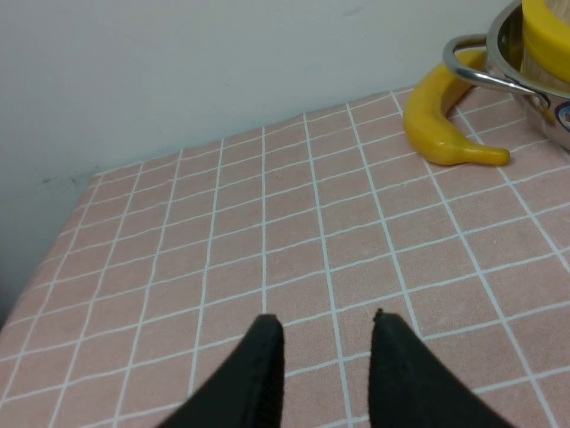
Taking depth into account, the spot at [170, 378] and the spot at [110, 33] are thirty-four centimetres apart.
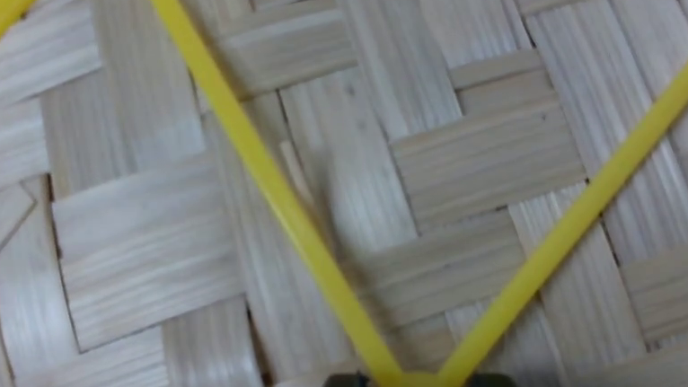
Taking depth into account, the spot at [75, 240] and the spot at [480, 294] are seven centimetres apart.
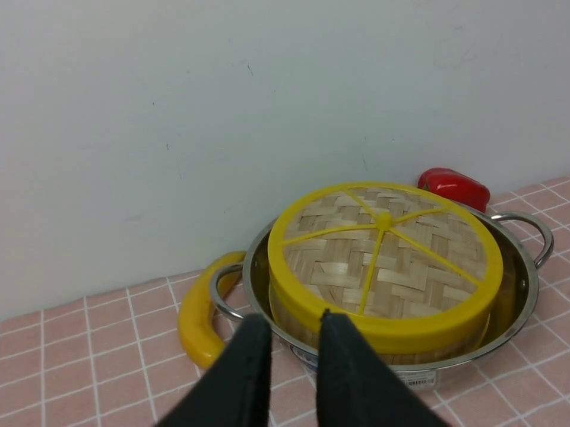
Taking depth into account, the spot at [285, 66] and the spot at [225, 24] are eight centimetres apart.
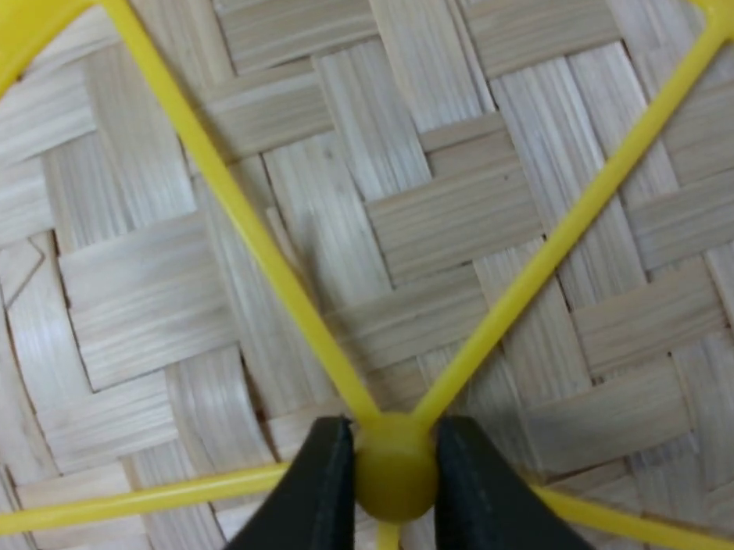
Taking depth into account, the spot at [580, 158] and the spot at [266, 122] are six centimetres apart.
